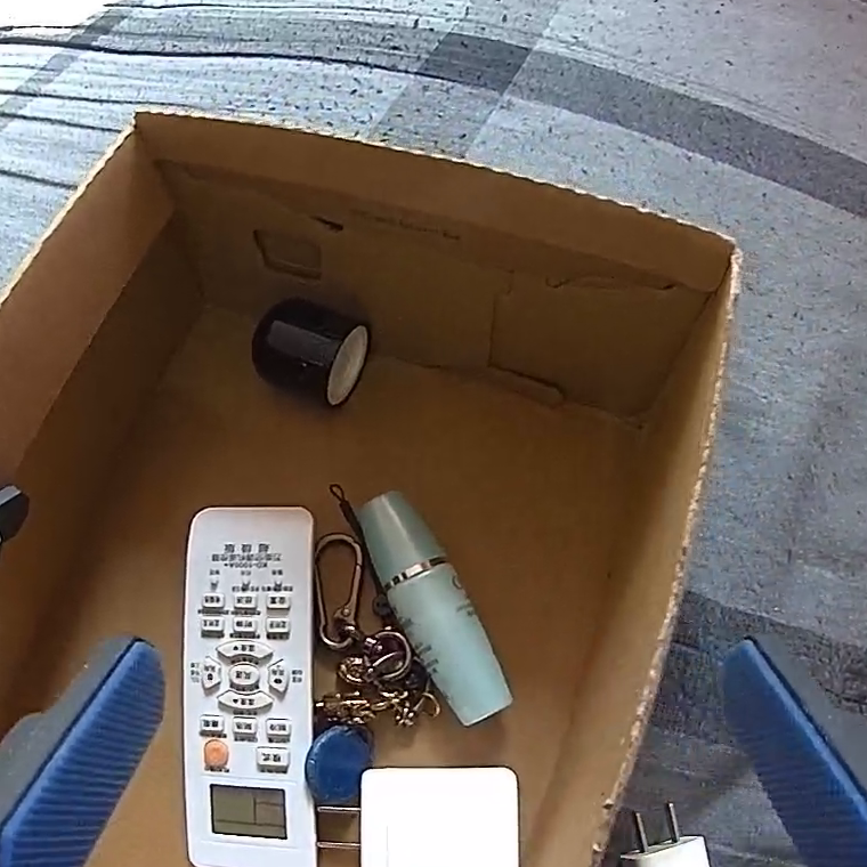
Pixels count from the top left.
Input: Suppose the planner flips the frame vertically. Which side, left or right, holds the white plastic remote control?
Output: left
Input: If the smooth pale-green bottle seen at (439, 607) slides left in the image, does the sideways gap between it and the white plastic remote control get smaller?
Output: yes
Input: Would nudging the glossy black cylinder seen at (308, 350) leftward in the camera's view give it more room from the blocky white charger?
Output: yes
Input: If a robot told to pick up whichever of the blocky white charger or the glossy black cylinder seen at (308, 350) is on the right grabbed the wrong one, which did it grab?
Output: the glossy black cylinder
Input: Tearing strips off a print of this image starting at its bottom, which of the blocky white charger or the white plastic remote control is torn away first?
Output: the blocky white charger
Input: Using the usual image convention with the origin at the top-left corner, which has a smaller row index: the glossy black cylinder seen at (308, 350) or the blocky white charger?
Output: the glossy black cylinder
